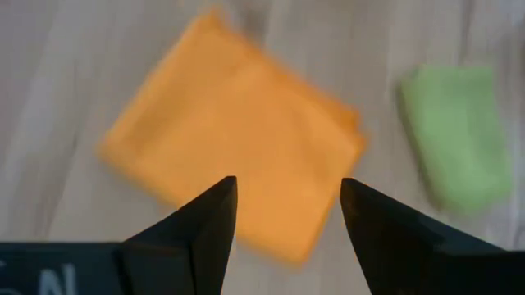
> How much further along its pointing direction must the tool tip go to reach the level of the green towel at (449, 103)?
Around 19.8 cm.
> Where does the green towel sit laterally compared with the fingertips?
19.8 cm to the right.
> I need the approach-axis distance from the fingertips to the orange cloth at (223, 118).
Around 15.0 cm.
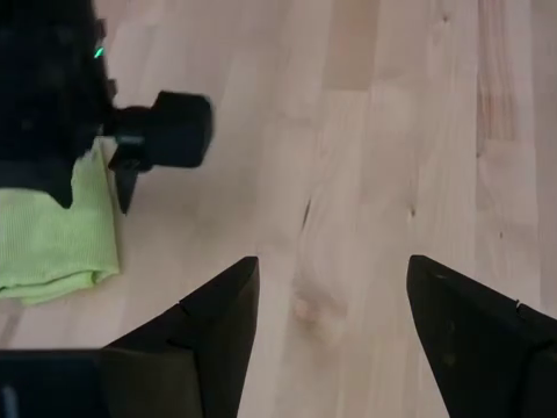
> How much further along its pointing direction must the tool tip go to reach the level of the green towel at (57, 254)?
Around 19.3 cm.
> Where does the green towel at (57, 254) sit laterally compared with the fingertips?
21.8 cm to the left.
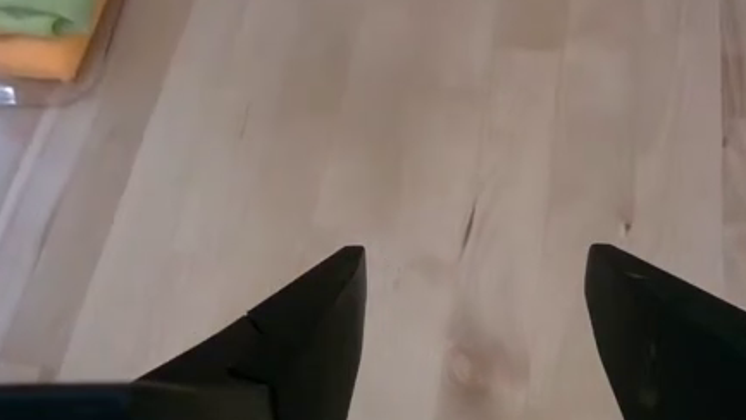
> How much further along its pointing direction must the tool tip go to reach the level of the green towel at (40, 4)?
Around 30.8 cm.
> Where does the green towel sit laterally compared with the fingertips?
27.8 cm to the left.
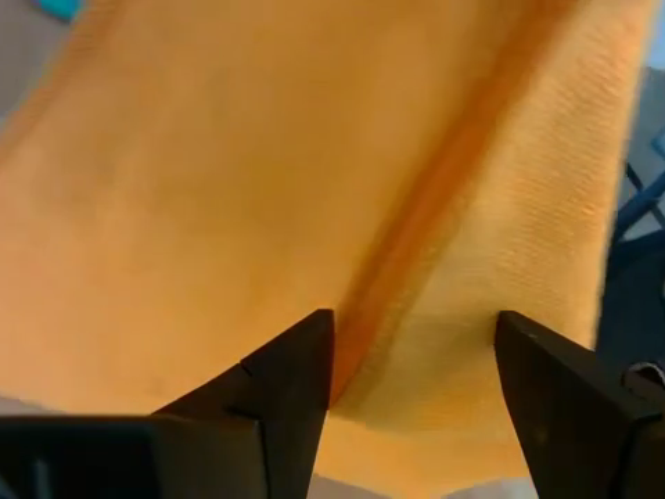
> How much further along its pointing direction must the tool tip go to reach the level of the orange cloth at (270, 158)?
Around 8.3 cm.
> Where does the orange cloth sit laterally compared with the fingertips?
5.3 cm to the left.
